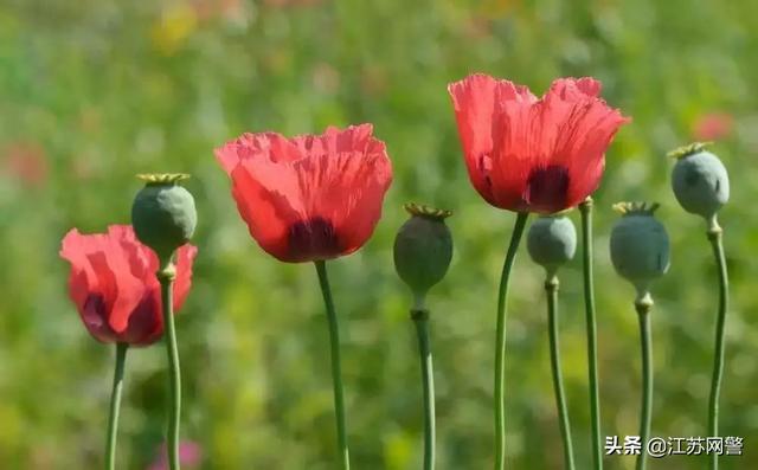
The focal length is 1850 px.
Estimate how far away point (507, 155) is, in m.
1.00
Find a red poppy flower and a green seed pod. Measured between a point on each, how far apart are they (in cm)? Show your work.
Red poppy flower: pixel (309, 190), depth ~ 100.2 cm
Green seed pod: pixel (423, 249), depth ~ 95.9 cm
Offset across the image ~ 6.8 cm
Depth offset = 100.2 - 95.9 = 4.3 cm
Distance = sqrt(offset across the image**2 + depth offset**2) = sqrt(6.8**2 + 4.3**2) = 8.0 cm
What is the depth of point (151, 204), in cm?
94.3
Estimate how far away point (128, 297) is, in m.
1.04
